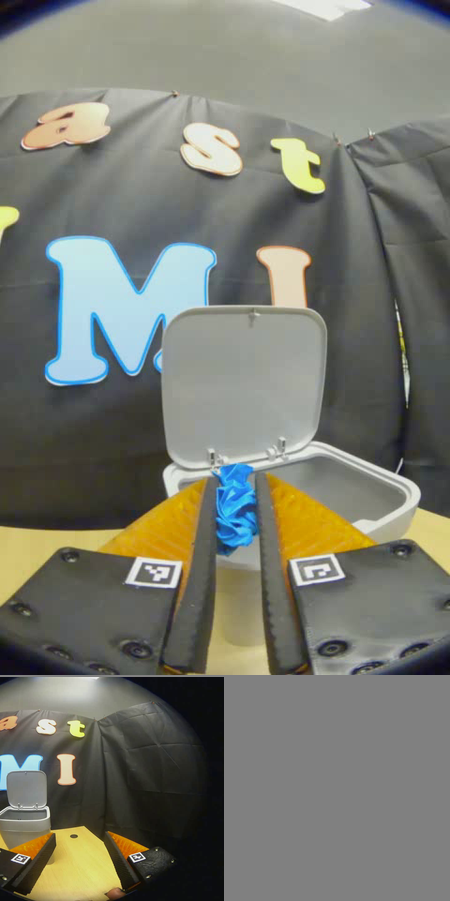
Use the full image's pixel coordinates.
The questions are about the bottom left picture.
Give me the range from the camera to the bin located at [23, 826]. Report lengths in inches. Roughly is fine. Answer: ~7 in
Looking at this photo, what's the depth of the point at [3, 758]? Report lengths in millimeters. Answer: ~339 mm
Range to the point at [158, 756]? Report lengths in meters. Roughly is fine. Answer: ~0.73 m
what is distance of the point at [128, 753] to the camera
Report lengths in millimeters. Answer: ~860 mm
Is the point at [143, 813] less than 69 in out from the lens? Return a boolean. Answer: true
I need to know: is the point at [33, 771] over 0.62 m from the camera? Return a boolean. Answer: false
